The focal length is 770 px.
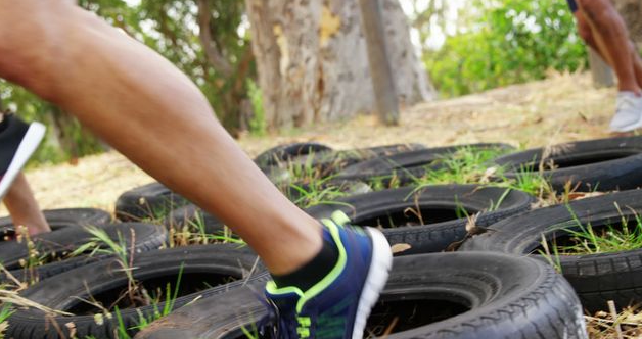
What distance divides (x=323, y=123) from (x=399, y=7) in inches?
65.8

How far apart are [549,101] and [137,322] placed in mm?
5902

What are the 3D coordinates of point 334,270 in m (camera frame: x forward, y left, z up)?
(1.55, -0.03, -0.20)

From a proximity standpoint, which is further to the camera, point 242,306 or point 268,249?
point 242,306

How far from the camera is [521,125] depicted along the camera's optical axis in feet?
20.1

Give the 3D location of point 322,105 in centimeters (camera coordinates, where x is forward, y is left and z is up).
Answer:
(883, -2, 73)

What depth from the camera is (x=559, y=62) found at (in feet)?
34.5

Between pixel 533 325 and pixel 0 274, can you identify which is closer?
pixel 533 325

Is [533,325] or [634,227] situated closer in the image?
[533,325]

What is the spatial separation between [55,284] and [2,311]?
0.91 feet

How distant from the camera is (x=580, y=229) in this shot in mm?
2432

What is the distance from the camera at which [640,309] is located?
1899 millimetres

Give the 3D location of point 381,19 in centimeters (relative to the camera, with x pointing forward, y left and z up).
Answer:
(688, -54, 133)

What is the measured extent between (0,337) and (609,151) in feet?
9.11

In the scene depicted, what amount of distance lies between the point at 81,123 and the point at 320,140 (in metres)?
5.36

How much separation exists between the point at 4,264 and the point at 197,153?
182 cm

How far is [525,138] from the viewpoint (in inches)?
204

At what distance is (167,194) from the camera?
417 centimetres

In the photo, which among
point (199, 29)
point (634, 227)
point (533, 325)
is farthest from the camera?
point (199, 29)

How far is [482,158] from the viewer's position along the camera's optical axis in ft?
13.3

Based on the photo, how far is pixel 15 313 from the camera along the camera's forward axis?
211 cm

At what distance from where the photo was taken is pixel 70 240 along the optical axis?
3030mm

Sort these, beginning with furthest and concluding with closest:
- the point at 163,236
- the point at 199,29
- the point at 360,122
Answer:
the point at 199,29 → the point at 360,122 → the point at 163,236
